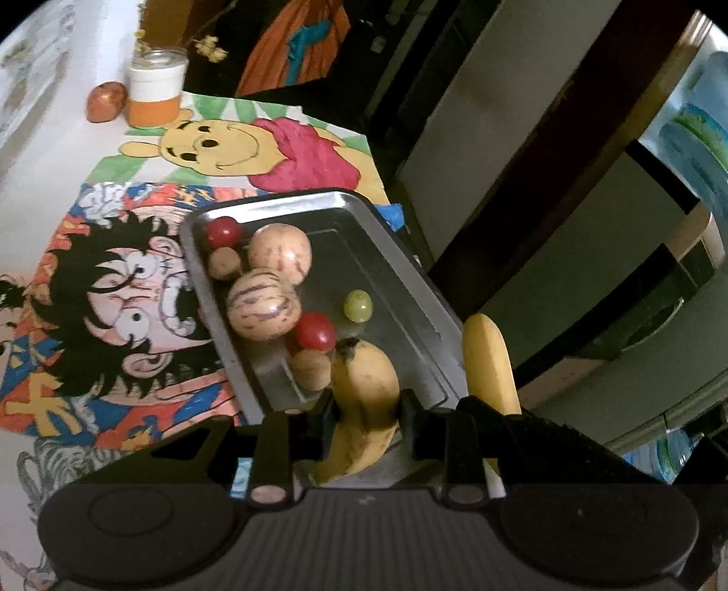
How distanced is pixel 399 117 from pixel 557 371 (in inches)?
81.17

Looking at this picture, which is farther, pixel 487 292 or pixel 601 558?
pixel 487 292

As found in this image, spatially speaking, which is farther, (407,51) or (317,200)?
(407,51)

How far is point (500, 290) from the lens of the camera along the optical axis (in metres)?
0.896

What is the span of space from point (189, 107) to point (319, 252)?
35.8cm

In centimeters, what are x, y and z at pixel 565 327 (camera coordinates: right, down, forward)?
(45.6, 2.8, 68.4)

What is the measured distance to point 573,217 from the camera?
675 mm

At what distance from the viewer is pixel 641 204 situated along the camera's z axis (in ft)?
1.632

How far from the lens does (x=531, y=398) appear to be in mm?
906

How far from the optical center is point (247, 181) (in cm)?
35.2

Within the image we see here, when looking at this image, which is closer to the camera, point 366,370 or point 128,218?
point 366,370

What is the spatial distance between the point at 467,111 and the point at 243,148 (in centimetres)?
116.7

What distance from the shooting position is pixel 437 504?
0.056 metres

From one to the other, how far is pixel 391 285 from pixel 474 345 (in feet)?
0.399

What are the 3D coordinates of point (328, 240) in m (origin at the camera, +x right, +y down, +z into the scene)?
(-0.039, -0.075, 0.333)

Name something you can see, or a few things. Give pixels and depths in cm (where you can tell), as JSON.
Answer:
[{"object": "steel tray", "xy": [401, 264], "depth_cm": 33.6}, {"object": "white table", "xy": [50, 150]}, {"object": "green grape", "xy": [358, 306], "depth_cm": 27.2}, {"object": "brown-spotted banana", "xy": [364, 387], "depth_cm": 13.0}, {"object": "white-and-orange jar", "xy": [155, 96], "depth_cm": 30.7}]

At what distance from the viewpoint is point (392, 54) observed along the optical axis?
1.670 metres

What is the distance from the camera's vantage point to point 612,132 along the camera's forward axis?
1.731 feet
